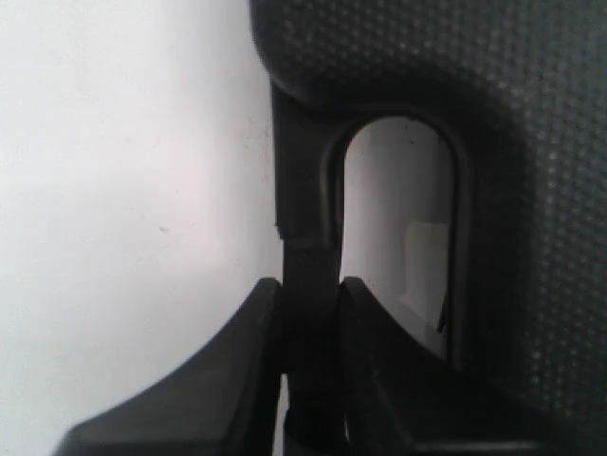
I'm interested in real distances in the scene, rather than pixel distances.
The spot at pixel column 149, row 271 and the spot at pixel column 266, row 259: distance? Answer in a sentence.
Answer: Between the spot at pixel column 149, row 271 and the spot at pixel column 266, row 259, the distance is 4.2 centimeters.
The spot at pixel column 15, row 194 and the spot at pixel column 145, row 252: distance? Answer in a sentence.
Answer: Between the spot at pixel column 15, row 194 and the spot at pixel column 145, row 252, the distance is 5.2 centimeters.
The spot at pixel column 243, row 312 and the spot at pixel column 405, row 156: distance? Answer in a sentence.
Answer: Between the spot at pixel column 243, row 312 and the spot at pixel column 405, row 156, the distance is 6.6 centimeters.
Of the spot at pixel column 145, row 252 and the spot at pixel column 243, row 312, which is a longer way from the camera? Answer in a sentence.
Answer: Given the spot at pixel column 145, row 252 and the spot at pixel column 243, row 312, the farther one from the lens is the spot at pixel column 145, row 252.
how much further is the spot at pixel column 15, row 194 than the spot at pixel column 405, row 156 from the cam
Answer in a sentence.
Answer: How much farther the spot at pixel column 15, row 194 is than the spot at pixel column 405, row 156 from the camera: 3.2 centimeters.
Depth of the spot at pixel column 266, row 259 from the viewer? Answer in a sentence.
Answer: From where the picture was taken, the spot at pixel column 266, row 259 is about 14.9 centimeters away.
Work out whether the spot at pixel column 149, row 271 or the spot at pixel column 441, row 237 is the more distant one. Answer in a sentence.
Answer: Of the spot at pixel column 149, row 271 and the spot at pixel column 441, row 237, the one sitting further away is the spot at pixel column 149, row 271.
